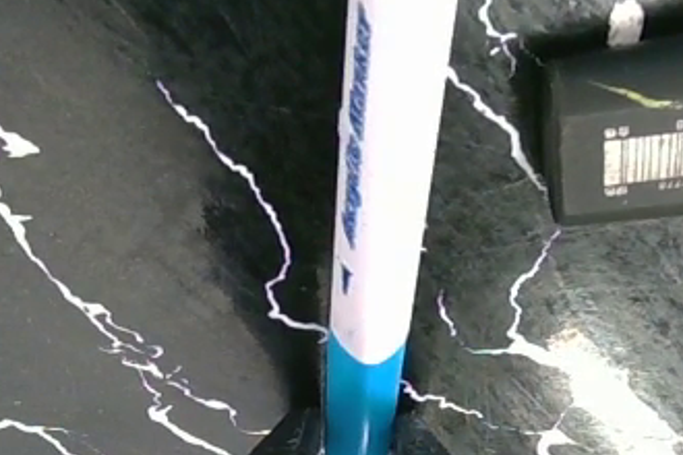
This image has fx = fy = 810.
**How far off is the blue cap @ (363, 406) from whoever took this picture? Roughly is fine. Tell me briefly.**
13 cm from the camera.

